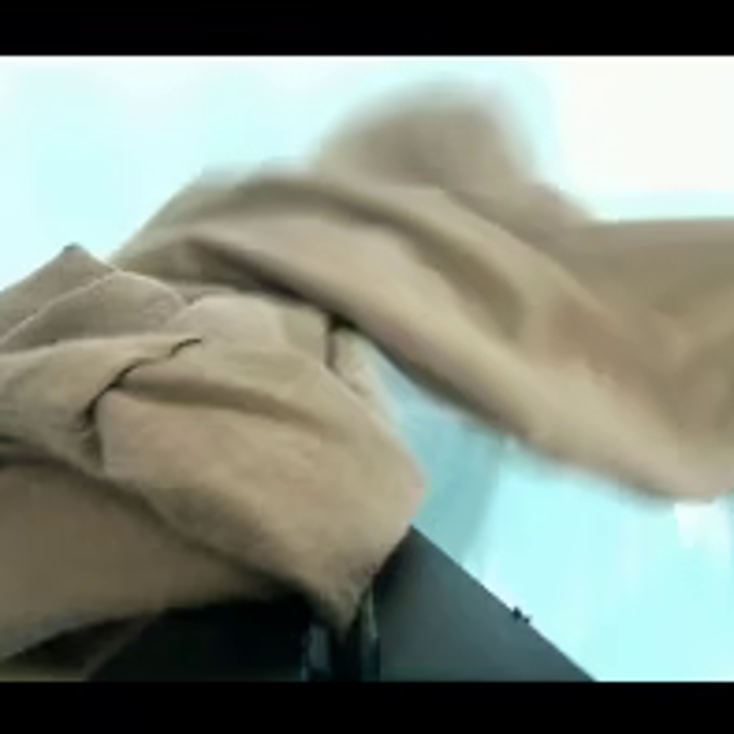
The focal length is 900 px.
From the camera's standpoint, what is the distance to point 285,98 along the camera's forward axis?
0.415m

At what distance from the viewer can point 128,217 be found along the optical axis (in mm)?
353

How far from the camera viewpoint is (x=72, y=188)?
0.340 m

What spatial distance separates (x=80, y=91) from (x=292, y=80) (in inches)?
4.27

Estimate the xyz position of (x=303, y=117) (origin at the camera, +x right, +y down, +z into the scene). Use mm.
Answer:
(-30, -117, 421)

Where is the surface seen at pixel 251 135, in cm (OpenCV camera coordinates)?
(-5.1, -10.3, 39.9)

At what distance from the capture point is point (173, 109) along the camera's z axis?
14.76 inches

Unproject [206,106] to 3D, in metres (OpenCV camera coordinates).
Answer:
(-0.069, -0.112, 0.386)

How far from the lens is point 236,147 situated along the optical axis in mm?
393

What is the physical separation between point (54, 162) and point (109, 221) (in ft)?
0.097

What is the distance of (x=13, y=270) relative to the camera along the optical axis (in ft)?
1.045

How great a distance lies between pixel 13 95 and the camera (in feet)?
1.085

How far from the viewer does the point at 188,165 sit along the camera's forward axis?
14.73 inches

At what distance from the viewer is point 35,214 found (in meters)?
0.328
